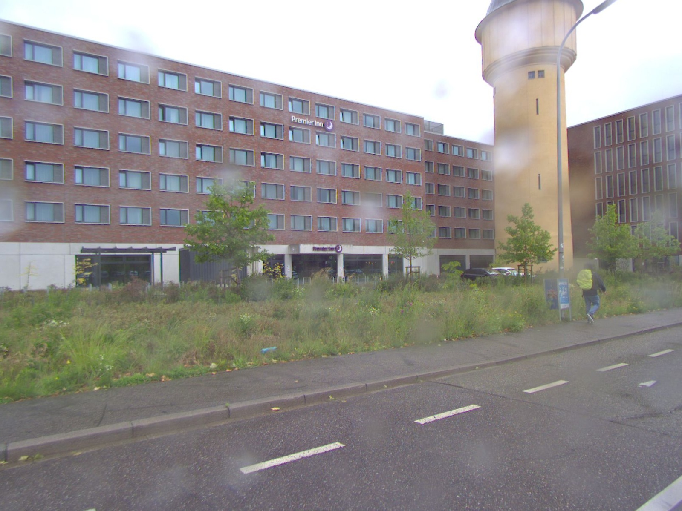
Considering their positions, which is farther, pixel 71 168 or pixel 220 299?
pixel 71 168

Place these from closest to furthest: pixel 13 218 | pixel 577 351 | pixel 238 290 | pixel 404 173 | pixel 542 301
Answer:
pixel 577 351, pixel 542 301, pixel 238 290, pixel 13 218, pixel 404 173

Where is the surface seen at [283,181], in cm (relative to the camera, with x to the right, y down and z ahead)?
(-600, -742, 4359)

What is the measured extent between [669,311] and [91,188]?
123 ft

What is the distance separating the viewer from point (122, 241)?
114ft

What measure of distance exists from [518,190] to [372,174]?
18.4 meters

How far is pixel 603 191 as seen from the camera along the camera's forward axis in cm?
5887

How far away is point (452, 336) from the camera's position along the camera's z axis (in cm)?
981

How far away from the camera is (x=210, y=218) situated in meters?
17.2

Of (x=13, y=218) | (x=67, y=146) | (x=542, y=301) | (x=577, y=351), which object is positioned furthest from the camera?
(x=67, y=146)

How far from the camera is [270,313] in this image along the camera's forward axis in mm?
12061

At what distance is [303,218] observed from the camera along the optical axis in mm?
45088

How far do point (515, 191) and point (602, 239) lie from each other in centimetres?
2147

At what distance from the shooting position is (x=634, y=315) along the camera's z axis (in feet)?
43.0

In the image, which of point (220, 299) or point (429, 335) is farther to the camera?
point (220, 299)

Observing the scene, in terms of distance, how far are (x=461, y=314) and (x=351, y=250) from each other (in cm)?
3779

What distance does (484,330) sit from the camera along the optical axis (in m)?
10.4

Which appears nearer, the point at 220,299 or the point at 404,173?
the point at 220,299

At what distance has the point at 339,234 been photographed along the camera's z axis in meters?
47.2

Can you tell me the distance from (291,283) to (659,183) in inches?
2205

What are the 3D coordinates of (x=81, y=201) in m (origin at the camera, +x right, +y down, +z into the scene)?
(-21.06, -4.25, 33.14)

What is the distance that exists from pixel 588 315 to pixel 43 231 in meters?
36.1

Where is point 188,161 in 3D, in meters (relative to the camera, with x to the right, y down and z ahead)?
(-14.07, -8.32, 38.15)
